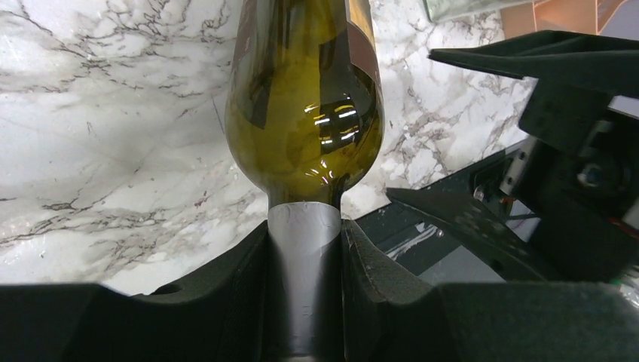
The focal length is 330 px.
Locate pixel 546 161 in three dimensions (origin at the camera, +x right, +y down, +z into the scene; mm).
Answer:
(145, -15, 208)

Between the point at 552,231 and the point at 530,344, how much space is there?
198 millimetres

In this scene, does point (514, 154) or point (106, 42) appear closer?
point (106, 42)

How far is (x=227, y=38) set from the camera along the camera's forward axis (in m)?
0.244

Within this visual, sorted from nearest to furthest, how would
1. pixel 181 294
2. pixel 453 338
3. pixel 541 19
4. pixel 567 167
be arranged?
pixel 453 338, pixel 181 294, pixel 567 167, pixel 541 19

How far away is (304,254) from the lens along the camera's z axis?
114mm

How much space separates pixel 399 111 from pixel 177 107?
0.239 metres

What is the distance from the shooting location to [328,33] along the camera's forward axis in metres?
0.133

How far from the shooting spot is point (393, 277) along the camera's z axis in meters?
0.081

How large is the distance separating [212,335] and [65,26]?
21.8cm

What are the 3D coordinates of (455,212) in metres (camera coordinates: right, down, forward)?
(0.090, 0.018, 0.219)

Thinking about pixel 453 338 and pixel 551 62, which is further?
pixel 551 62

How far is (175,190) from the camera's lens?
0.243 m

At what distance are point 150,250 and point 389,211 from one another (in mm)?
260

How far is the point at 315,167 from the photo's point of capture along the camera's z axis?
0.405 ft

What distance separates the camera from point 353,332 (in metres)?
0.095

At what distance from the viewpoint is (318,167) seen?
0.405 feet

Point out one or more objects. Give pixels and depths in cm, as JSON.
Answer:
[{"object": "wine bottle", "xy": [305, 99], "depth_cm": 12.2}]
